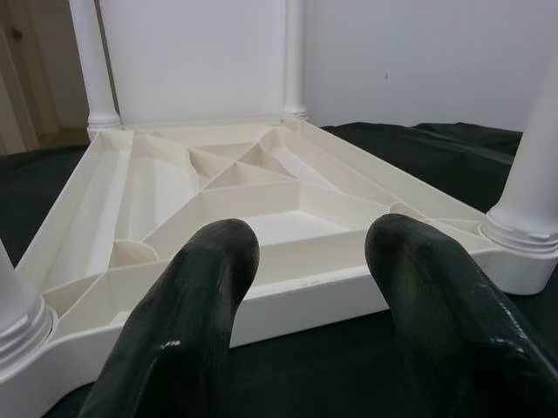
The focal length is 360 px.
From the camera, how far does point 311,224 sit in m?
0.326

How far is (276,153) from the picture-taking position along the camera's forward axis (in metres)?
0.534

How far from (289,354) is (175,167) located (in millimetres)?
339

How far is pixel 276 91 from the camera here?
649 mm

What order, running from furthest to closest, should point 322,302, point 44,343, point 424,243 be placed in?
1. point 322,302
2. point 44,343
3. point 424,243

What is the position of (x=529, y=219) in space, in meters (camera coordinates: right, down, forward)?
(0.159, 0.008, 0.232)

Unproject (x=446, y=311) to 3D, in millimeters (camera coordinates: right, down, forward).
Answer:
(29, 18, 63)

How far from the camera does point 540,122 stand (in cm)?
21.9

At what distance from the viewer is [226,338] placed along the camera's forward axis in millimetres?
73

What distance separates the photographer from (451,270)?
0.068 m

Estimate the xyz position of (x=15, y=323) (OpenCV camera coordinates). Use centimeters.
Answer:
(-10.7, 4.6, 14.1)

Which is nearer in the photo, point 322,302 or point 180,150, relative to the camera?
point 322,302

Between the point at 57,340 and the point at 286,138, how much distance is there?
45.9cm

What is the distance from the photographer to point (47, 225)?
240mm

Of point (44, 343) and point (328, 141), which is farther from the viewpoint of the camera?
point (328, 141)

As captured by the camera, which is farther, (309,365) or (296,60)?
(296,60)

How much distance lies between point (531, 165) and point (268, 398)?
209 millimetres

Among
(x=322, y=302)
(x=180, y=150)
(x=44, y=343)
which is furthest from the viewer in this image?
(x=180, y=150)

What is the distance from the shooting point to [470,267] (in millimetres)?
68

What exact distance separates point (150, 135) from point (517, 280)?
18.33 inches

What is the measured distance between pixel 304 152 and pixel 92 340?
38.7cm

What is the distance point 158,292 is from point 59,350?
4.90 inches

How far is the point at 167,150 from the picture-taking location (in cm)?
48.1
